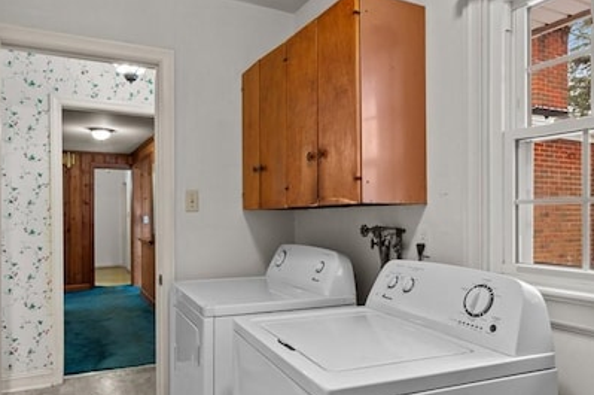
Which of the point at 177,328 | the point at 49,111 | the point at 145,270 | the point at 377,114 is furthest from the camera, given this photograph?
the point at 145,270

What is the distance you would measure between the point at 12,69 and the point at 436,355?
3503mm

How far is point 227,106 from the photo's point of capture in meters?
2.55

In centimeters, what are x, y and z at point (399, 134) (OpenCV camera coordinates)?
(38, -23, 171)

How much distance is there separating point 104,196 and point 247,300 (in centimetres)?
900

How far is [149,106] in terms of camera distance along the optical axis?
3690 millimetres

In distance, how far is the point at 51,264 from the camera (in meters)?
3.33

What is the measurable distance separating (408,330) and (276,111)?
1222mm

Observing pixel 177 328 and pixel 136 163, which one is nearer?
pixel 177 328

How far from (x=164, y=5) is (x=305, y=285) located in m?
1.63

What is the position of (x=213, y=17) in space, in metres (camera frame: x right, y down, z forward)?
(-0.46, -0.99, 2.54)

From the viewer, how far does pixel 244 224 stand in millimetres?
2590

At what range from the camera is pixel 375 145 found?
1642 mm

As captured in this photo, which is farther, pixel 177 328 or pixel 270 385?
pixel 177 328

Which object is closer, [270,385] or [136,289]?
[270,385]

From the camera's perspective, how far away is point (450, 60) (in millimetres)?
1680

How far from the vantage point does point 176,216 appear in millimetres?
2394

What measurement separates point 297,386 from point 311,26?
1409mm

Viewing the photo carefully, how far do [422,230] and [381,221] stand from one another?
0.85ft

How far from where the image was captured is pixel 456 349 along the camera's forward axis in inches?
46.3

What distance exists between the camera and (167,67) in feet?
7.81

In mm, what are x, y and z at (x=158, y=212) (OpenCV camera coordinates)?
(-734, 80, 2398)

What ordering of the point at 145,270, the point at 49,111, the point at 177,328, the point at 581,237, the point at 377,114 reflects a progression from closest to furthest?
the point at 581,237 < the point at 377,114 < the point at 177,328 < the point at 49,111 < the point at 145,270
